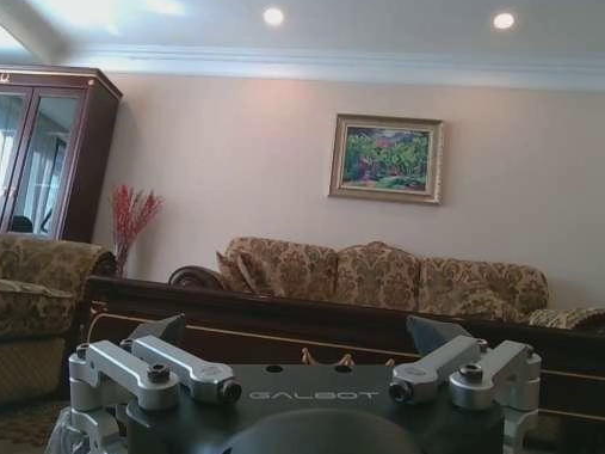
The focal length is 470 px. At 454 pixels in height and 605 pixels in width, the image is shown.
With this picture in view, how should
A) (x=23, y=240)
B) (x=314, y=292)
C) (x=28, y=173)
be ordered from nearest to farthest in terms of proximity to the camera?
(x=23, y=240), (x=314, y=292), (x=28, y=173)

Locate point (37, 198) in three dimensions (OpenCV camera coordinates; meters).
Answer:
(-1.916, -0.203, 3.254)

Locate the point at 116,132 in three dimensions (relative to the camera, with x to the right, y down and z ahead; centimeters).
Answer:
(-151.1, -77.1, 368.7)

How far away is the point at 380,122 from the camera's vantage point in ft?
11.48

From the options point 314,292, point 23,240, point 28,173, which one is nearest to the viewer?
point 23,240

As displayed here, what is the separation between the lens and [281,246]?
3.10 m

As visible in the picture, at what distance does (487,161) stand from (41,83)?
3.32 metres

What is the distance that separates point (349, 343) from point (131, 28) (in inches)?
130.79

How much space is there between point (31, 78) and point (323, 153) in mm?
2267

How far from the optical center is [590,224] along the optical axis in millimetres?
3236

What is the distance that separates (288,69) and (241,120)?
21.63 inches

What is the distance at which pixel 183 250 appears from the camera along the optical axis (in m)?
3.44

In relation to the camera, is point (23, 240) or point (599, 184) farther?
point (599, 184)

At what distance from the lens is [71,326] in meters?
1.86

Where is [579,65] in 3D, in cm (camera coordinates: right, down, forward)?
(199.2, -116.9, 343.8)

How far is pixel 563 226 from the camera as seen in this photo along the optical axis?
3.25 m

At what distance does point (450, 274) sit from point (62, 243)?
86.12 inches

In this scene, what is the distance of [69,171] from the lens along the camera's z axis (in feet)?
10.49

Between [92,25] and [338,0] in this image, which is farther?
[92,25]

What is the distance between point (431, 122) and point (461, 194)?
571 mm

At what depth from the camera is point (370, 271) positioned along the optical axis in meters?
3.00

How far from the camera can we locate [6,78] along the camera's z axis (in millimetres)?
3368

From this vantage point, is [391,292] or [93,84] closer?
[391,292]
